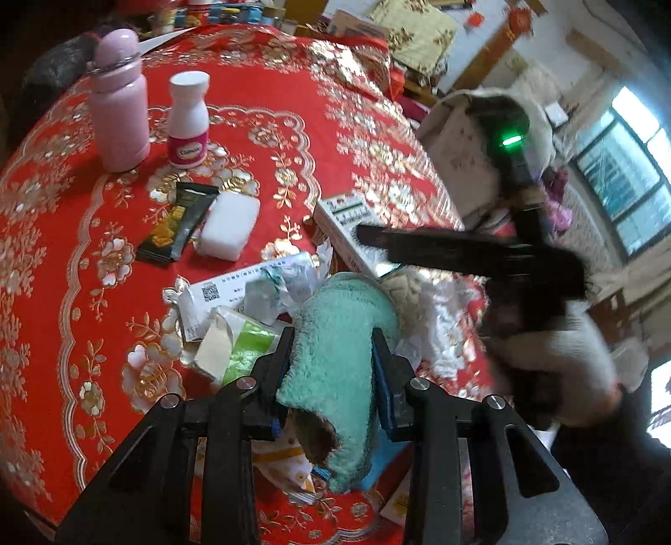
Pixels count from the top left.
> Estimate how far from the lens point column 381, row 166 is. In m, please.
It's roughly 0.38 m from the lens.
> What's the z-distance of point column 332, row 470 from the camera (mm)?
That's 72 mm.
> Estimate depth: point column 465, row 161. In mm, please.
Maybe 773 mm.
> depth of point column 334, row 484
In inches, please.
Around 3 in.
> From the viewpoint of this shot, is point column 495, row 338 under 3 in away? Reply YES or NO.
NO.
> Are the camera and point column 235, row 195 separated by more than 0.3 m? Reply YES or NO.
NO.
